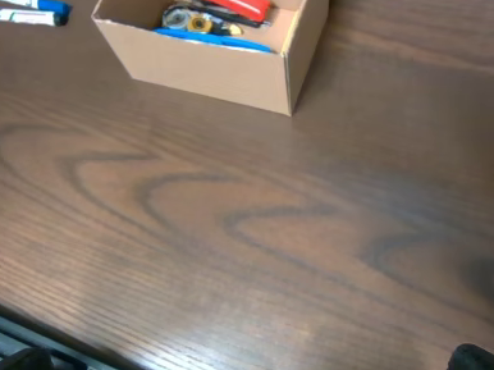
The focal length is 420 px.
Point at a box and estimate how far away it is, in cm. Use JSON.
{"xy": [254, 78], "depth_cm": 38.7}
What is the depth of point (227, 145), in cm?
43.5
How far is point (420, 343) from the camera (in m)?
0.357
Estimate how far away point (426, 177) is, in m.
0.396
